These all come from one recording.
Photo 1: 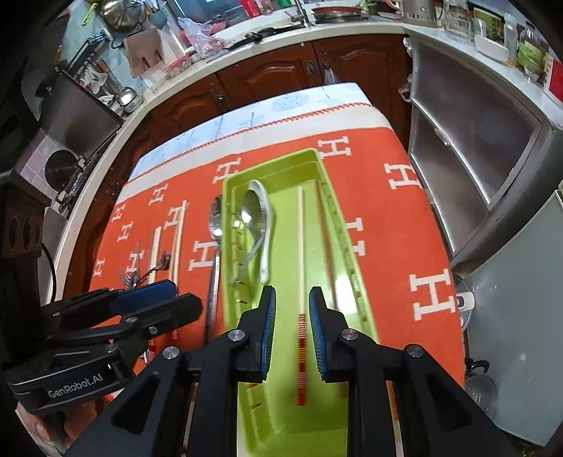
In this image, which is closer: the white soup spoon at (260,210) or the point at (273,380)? The point at (273,380)
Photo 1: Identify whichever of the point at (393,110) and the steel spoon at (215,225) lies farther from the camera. The point at (393,110)
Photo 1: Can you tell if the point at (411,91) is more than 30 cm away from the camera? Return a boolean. True
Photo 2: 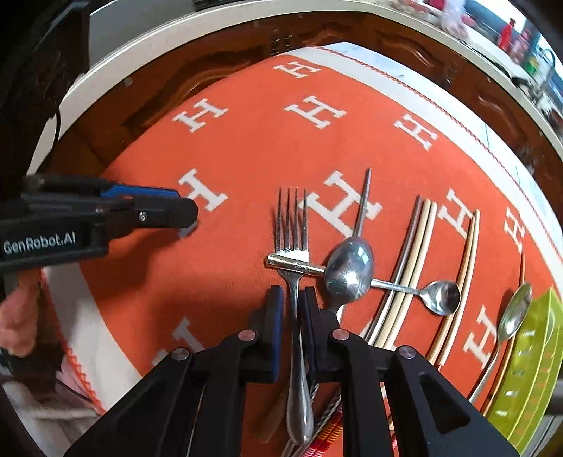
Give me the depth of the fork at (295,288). 12.8 cm
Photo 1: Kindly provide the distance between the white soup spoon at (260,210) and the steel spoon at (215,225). 6.5 cm
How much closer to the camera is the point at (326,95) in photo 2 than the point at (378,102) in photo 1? 51.2 cm
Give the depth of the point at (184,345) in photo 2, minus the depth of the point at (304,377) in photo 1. -5.7 cm
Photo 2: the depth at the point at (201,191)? 15.1 cm
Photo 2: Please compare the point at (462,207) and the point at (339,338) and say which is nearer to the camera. The point at (339,338)
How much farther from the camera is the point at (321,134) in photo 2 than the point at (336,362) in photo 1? 10.4 cm
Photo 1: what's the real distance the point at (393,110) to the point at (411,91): 14.7 cm
